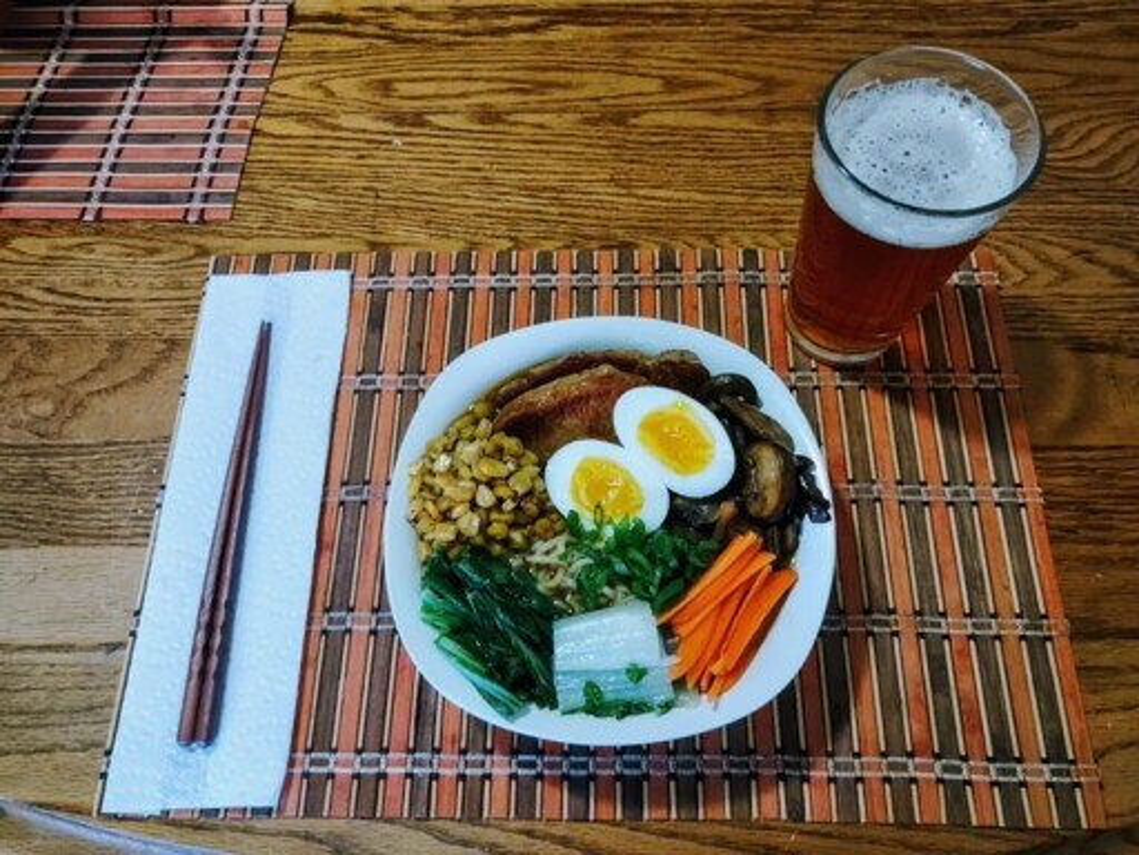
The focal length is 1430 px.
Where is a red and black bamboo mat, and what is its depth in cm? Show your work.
Position in the image: (895, 611)
Opposite edges: (328, 510), (1068, 637)
Size in the image = √((1068 - 328)² + (637 - 510)²) = 751 px
True size ≈ 34.0 cm
Distance from the camera = focal length × true size / size in the image = 1430 × 34.0 / 751 = 64.7 cm
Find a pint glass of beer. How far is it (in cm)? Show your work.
Position in the image: (902, 192)
Opposite edges: (813, 355), (975, 59)
Size in the image = √((975 - 813)² + (355 - 59)²) = 337 px
True size ≈ 15.0 cm
Distance from the camera = focal length × true size / size in the image = 1430 × 15.0 / 337 = 63.6 cm
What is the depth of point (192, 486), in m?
0.69
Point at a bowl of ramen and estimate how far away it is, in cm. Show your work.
Position in the image: (610, 531)
Opposite edges: (388, 526), (833, 539)
Size in the image = √((833 - 388)² + (539 - 526)²) = 445 px
True size ≈ 19.8 cm
Distance from the camera = focal length × true size / size in the image = 1430 × 19.8 / 445 = 63.6 cm
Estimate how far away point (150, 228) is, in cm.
76.9
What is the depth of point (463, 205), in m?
0.77
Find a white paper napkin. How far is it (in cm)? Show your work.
Position in the image: (265, 548)
Opposite edges: (185, 807), (288, 277)
Size in the image = √((288 - 185)² + (807 - 277)²) = 540 px
True size ≈ 25.2 cm
Distance from the camera = focal length × true size / size in the image = 1430 × 25.2 / 540 = 66.7 cm
